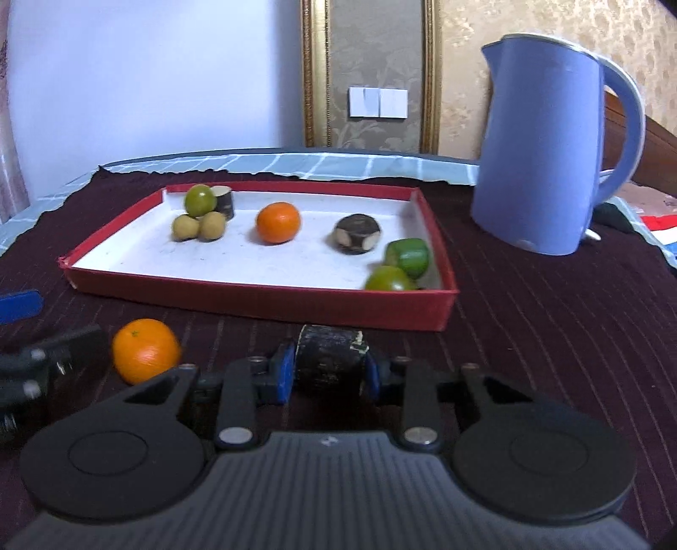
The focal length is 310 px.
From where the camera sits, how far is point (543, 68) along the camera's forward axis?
201mm

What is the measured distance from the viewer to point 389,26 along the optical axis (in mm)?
702

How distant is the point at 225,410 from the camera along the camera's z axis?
6.6 centimetres

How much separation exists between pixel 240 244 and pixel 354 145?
705 mm

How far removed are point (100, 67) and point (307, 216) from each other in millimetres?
1073

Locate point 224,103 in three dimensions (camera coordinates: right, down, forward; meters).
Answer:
(-0.327, -0.520, 0.868)

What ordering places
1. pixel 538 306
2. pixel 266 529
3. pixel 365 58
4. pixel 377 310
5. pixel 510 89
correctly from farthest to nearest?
1. pixel 365 58
2. pixel 510 89
3. pixel 538 306
4. pixel 377 310
5. pixel 266 529

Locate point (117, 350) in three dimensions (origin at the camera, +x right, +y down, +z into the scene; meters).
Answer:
(-0.121, 0.048, 0.148)

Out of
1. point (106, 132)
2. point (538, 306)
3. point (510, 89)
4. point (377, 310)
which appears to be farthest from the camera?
point (106, 132)

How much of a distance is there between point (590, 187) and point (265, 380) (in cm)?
35.8

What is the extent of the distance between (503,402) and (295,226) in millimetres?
239

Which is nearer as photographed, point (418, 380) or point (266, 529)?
point (266, 529)

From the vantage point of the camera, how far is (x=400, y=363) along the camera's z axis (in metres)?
0.10

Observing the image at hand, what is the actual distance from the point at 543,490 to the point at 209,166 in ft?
2.14

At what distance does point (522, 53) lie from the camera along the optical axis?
0.21m

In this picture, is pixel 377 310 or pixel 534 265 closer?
pixel 377 310

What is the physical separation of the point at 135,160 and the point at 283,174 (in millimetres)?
557

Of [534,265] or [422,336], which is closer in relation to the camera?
[422,336]

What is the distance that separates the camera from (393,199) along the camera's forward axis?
0.34 m

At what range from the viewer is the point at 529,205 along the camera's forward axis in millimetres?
270

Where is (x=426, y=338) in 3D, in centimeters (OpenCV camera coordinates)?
(6.2, 4.5, 19.0)

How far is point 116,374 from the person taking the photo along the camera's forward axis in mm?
161

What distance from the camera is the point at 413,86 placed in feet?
2.63
